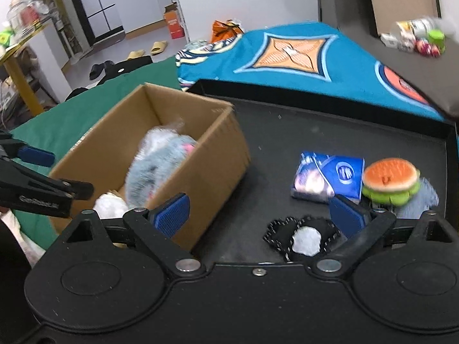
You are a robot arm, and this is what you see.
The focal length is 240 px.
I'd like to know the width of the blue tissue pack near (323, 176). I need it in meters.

0.067 m

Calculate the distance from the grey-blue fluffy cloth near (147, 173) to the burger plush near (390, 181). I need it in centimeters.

22.2 cm

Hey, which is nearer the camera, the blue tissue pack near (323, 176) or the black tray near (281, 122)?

the blue tissue pack

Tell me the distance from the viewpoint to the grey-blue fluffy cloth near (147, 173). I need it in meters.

0.205 m

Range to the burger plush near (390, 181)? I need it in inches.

7.4 in

